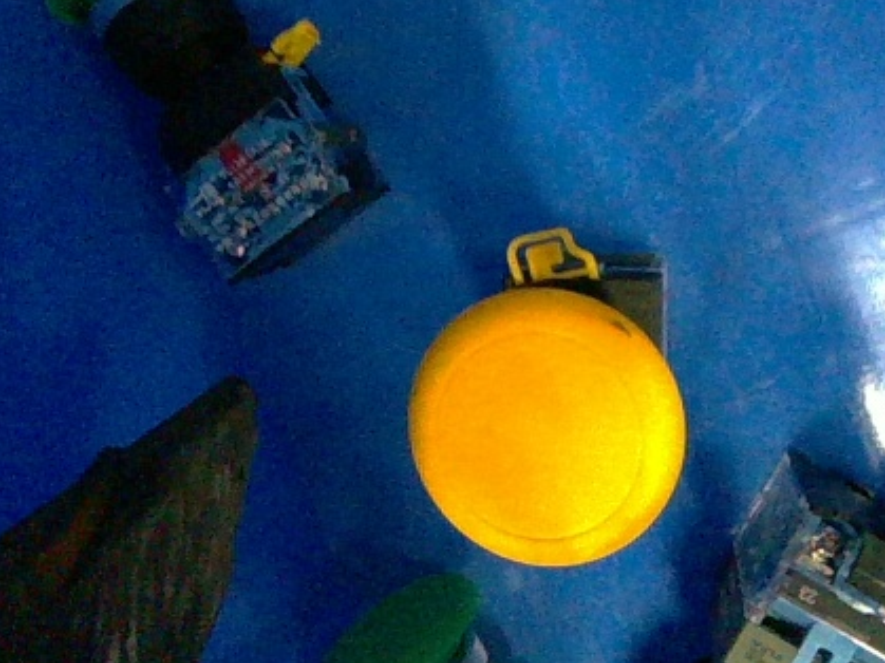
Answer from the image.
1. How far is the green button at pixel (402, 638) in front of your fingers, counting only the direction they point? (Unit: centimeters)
3.0 centimeters
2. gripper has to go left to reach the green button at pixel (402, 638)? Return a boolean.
true
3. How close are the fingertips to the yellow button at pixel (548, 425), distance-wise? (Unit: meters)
0.009 meters
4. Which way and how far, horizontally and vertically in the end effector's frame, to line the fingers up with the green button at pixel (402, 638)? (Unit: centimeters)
3.4 centimeters left / 8.9 centimeters down
